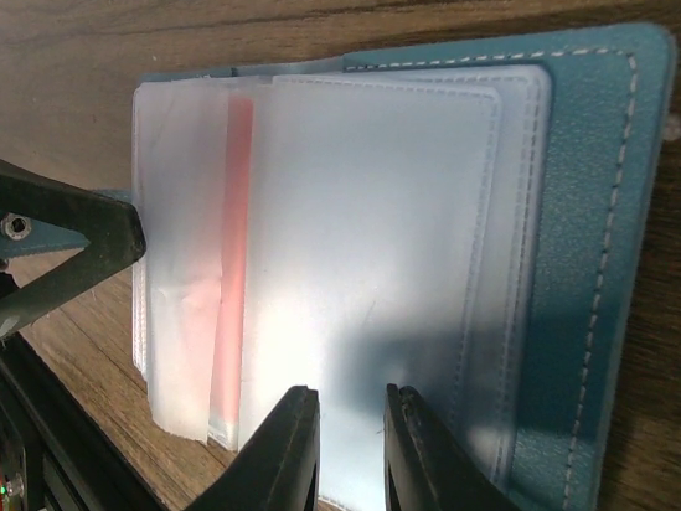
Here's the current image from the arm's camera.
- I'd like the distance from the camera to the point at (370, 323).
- approximately 3.8 inches
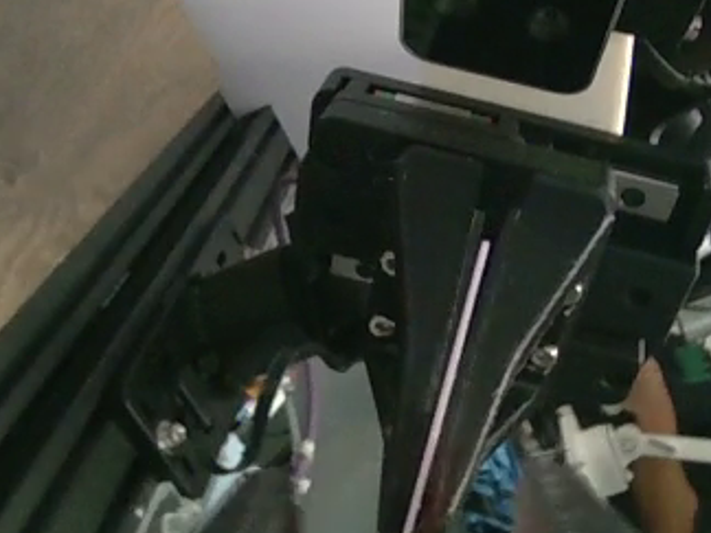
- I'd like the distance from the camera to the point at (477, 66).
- approximately 7.1 inches
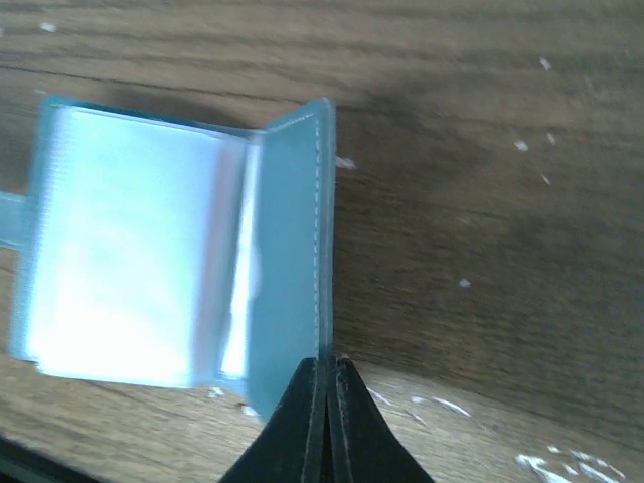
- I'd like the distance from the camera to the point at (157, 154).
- approximately 5.5 inches
